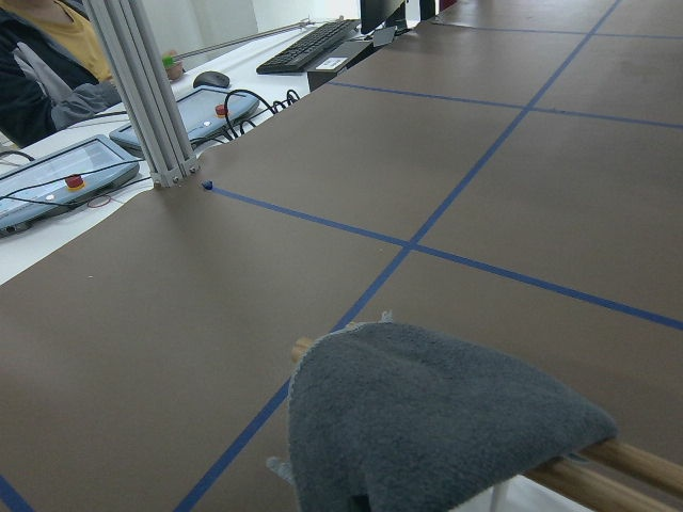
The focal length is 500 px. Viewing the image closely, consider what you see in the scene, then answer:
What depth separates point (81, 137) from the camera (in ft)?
3.920

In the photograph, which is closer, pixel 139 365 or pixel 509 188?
pixel 139 365

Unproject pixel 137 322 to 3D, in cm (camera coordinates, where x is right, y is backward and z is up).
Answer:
(-21.0, -50.8, -6.5)

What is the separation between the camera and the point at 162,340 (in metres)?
0.483

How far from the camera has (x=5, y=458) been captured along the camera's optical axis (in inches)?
15.75

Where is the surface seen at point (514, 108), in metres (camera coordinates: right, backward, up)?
(0.276, -0.794, 0.241)

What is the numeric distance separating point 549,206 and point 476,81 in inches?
16.31

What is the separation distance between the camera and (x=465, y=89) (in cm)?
87.8

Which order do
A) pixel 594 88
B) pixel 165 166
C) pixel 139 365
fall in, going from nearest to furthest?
pixel 139 365 < pixel 165 166 < pixel 594 88

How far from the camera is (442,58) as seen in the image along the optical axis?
1.024m

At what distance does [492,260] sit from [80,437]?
1.354ft

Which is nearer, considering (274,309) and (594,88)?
(274,309)

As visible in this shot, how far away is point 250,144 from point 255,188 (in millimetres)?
148

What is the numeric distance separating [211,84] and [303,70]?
0.828ft

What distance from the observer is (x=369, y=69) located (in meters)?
1.021

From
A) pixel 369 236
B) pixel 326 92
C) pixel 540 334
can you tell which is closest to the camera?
pixel 540 334

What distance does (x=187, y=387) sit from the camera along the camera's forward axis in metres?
0.434

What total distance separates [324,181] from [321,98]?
31.1cm

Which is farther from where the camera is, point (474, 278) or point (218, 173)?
point (218, 173)

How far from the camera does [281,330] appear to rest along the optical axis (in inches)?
18.67

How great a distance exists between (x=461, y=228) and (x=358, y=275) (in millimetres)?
136

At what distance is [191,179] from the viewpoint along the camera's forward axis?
73.2cm

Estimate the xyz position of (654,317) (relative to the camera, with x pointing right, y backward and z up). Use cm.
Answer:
(27.1, -43.0, -5.1)
